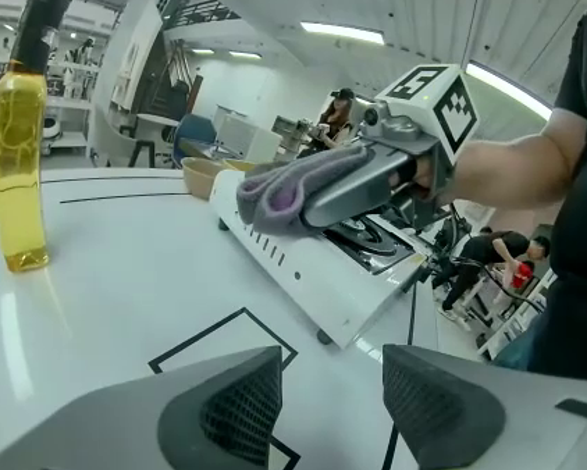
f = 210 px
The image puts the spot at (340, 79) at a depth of 13.9 feet.
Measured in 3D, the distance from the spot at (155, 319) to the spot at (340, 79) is 18.5 feet.
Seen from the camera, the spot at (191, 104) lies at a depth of 16.0 feet.
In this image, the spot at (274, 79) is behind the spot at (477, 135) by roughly 4.2 feet.
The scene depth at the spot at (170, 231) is 0.9 feet.
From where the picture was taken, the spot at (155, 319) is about 0.5 feet away.
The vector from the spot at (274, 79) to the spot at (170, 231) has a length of 19.5 feet.
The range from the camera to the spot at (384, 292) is 0.6 feet.
